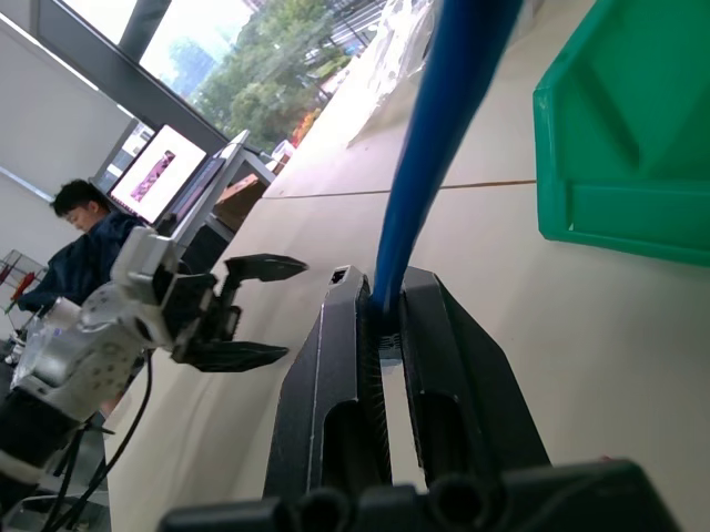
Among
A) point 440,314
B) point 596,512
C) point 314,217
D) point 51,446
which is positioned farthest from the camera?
point 314,217

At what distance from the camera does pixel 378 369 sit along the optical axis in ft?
0.250

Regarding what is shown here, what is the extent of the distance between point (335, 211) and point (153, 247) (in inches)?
7.45

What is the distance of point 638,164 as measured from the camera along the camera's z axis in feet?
0.648

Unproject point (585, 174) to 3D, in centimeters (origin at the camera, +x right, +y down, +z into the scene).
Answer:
(10.6, -4.1, 19.4)

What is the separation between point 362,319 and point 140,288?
256 millimetres

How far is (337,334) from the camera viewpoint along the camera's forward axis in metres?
0.075

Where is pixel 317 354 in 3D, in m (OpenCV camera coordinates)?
(-0.005, 0.015, 0.073)

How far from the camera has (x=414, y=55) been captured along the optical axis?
17.02 inches

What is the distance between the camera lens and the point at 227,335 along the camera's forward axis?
0.350m

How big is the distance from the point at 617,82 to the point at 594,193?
48 mm

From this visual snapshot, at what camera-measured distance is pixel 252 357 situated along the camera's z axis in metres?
0.323

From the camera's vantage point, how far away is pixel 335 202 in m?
0.454

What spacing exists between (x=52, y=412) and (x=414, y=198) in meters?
0.352

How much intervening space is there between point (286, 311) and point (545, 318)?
0.714 feet

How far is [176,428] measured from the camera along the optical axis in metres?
0.380

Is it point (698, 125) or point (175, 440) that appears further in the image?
point (175, 440)

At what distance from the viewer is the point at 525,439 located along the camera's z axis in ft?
0.202

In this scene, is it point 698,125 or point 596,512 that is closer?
point 596,512

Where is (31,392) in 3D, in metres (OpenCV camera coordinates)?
(-0.225, 0.090, 0.306)

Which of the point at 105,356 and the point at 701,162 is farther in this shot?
the point at 105,356

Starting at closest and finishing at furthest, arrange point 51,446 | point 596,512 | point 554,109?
point 596,512 < point 554,109 < point 51,446

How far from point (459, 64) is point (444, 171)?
0.050 feet
